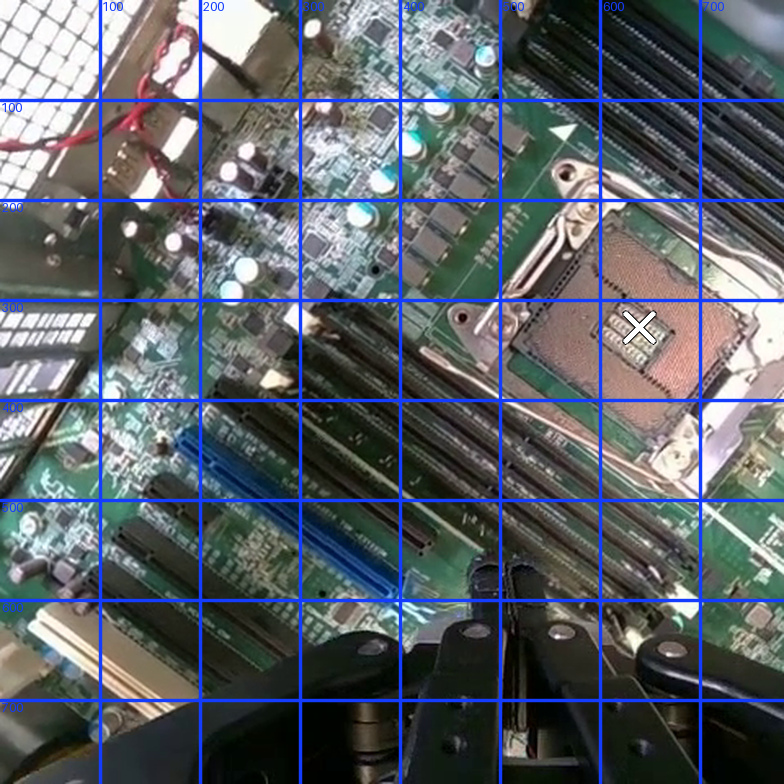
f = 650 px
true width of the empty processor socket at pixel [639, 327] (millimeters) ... 59
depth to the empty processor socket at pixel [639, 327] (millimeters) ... 206
